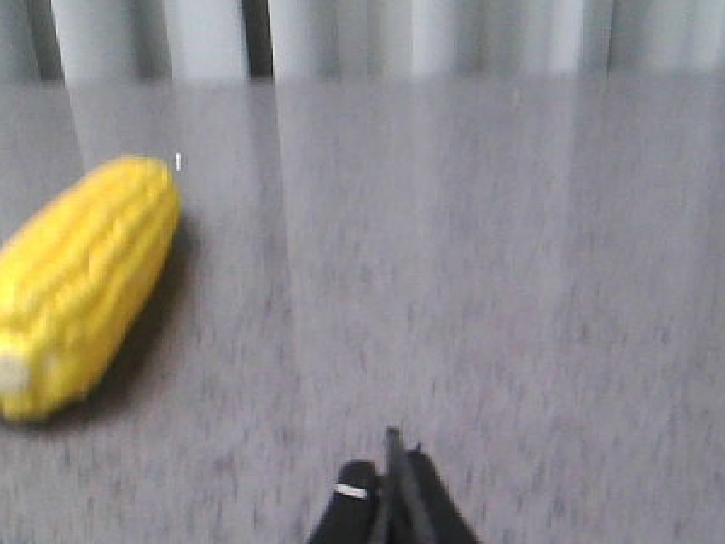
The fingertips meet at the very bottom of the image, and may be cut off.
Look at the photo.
left or right of the gripper, the corn at (33, 329)?

Left.

Tell me the along-axis distance from the gripper's tips to the corn at (33, 329).

13.8 cm.

